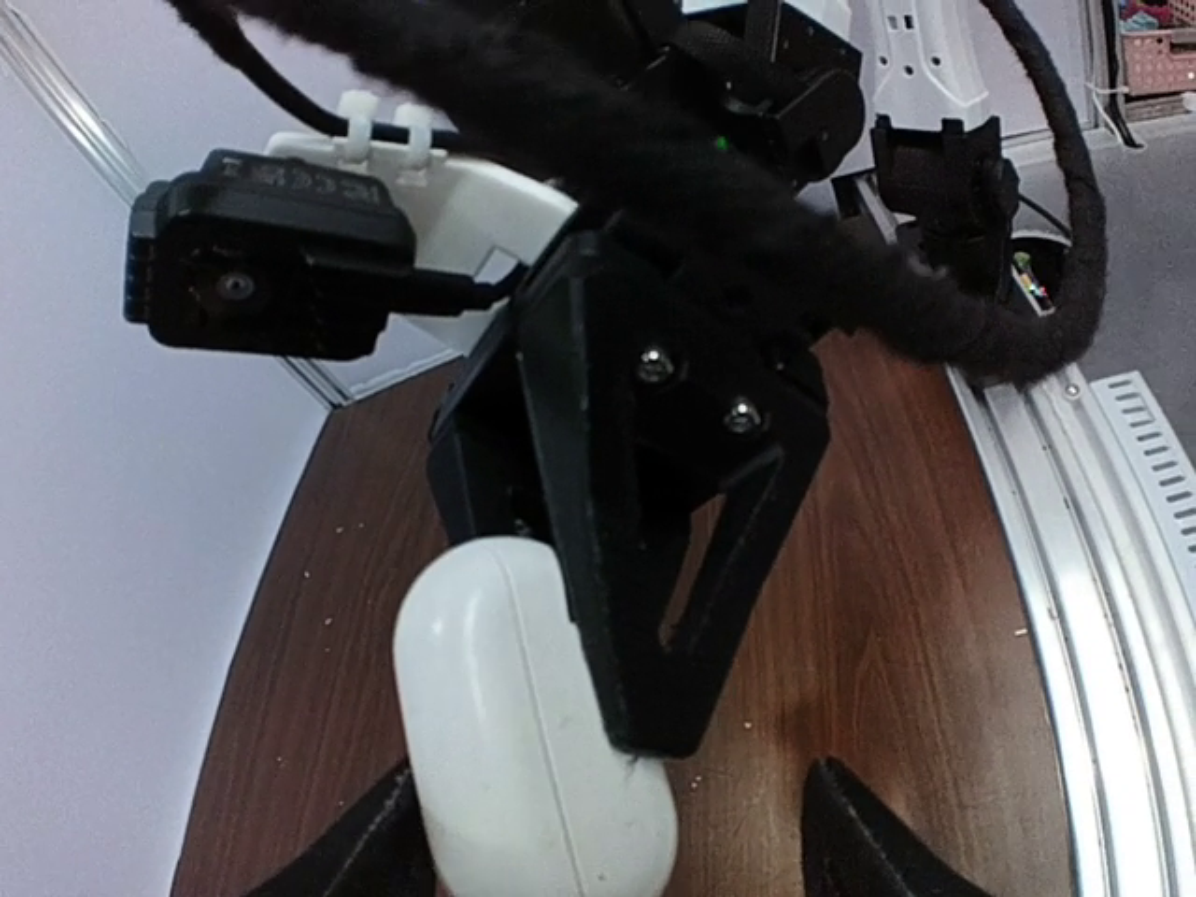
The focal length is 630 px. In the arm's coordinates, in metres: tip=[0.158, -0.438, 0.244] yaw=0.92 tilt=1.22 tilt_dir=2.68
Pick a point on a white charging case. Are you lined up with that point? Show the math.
White charging case: at (537, 811)
Going straight down, the gripper lands at: (621, 793)
Offset right in the picture ≈ -0.002 m
Offset up in the picture ≈ -0.008 m
Picture right, in the arm's axes = (cos(yaw), sin(yaw)) = (cos(0.92), sin(0.92)) = (0.606, 0.796)
Picture up, in the arm's axes = (-sin(yaw), cos(yaw)) = (-0.796, 0.606)
Move = offset right * picture right + offset up * picture up = -0.002 * (0.606, 0.796) + (-0.008) * (-0.796, 0.606) = (0.005, -0.006) m
Goal = tip + move = (0.158, -0.438) + (0.005, -0.006) = (0.163, -0.444) m
Distance to move = sqrt(0.005^2 + (-0.006)^2) = 0.008 m
Lined up (within 0.02 m)? 0.008 < 0.02, so yes
